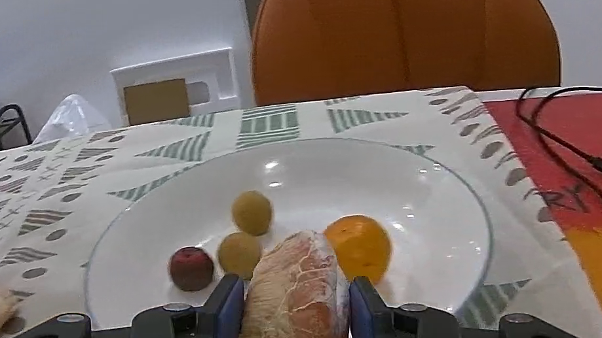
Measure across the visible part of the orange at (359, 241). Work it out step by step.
True size ≈ 3.6 cm
Endpoints: (347, 216), (379, 282)
Apparent size = √((379 - 347)² + (282 - 216)²) = 73 px
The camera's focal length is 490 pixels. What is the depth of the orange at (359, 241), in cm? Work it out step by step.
Depth = focal length · true size / apparent size = 490 · 3.6 / 73 = 24.2 cm
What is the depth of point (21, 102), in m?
1.749
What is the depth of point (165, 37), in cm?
164.9
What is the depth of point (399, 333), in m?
0.096
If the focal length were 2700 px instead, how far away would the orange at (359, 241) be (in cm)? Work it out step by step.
Depth = focal length · true size / apparent size = 2700 · 3.6 / 73 = 133.2 cm
